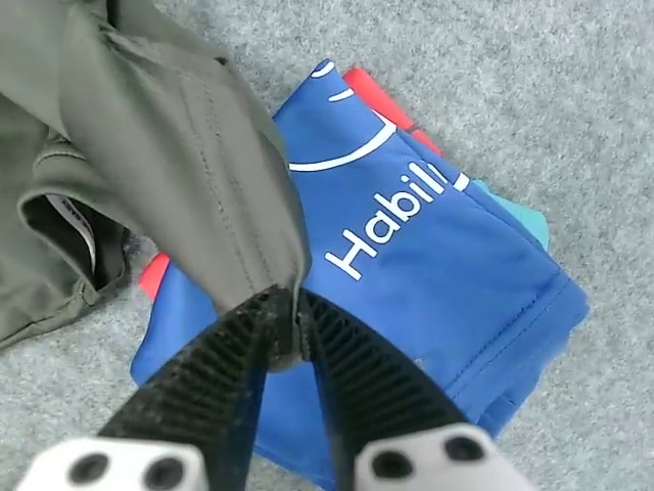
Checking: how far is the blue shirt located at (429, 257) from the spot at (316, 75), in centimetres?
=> 9.4 centimetres.
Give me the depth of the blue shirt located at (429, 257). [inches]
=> 8.3 inches.
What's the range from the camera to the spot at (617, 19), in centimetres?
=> 24.5 centimetres.
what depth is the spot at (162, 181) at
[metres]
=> 0.165 metres.
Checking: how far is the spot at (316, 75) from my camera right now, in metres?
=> 0.196 metres.
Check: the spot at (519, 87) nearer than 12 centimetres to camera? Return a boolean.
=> False
